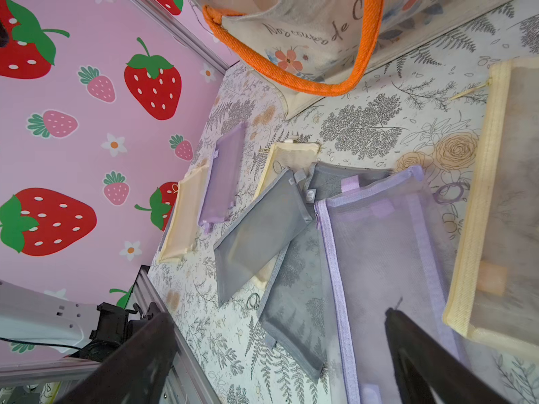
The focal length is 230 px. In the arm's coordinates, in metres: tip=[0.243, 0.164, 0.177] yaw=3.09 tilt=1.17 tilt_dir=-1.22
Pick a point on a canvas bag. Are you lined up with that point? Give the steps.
Canvas bag: at (314, 44)
Spot straight below the gripper: (408, 338)
Error right in the image ≈ 0.008 m, after correcting for the viewing angle (in raw pixels, the point is left of the landing spot)
Error up in the image ≈ 0.271 m
Image right, in the arm's axes = (cos(yaw), sin(yaw)) = (cos(3.09), sin(3.09)) = (-0.999, 0.052)
Image up, in the arm's axes = (-sin(yaw), cos(yaw)) = (-0.052, -0.999)
Move = error right × image right + error up × image up = 0.008 × (-0.999, 0.052) + 0.271 × (-0.052, -0.999) = (-0.022, -0.270) m
Goal = tip + move = (0.243, 0.164) + (-0.022, -0.270) = (0.221, -0.106) m
Distance to move = √((-0.022)² + (-0.270)²) = 0.271 m
Lined up (within 0.02 m)? 0.271 ≥ 0.02, so no
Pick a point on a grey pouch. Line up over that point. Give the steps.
Grey pouch: at (276, 216)
Spot straight below the gripper: (408, 338)
Error right in the image ≈ -0.158 m
Error up in the image ≈ 0.164 m
Image right, in the arm's axes = (cos(yaw), sin(yaw)) = (cos(3.09), sin(3.09)) = (-0.999, 0.052)
Image up, in the arm's axes = (-sin(yaw), cos(yaw)) = (-0.052, -0.999)
Move = error right × image right + error up × image up = -0.158 × (-0.999, 0.052) + 0.164 × (-0.052, -0.999) = (0.149, -0.172) m
Goal = tip + move = (0.243, 0.164) + (0.149, -0.172) = (0.392, -0.008) m
Distance to move = √(0.149² + (-0.172)²) = 0.228 m
Lined up before moving (within 0.02 m)? 0.228 ≥ 0.02, so no
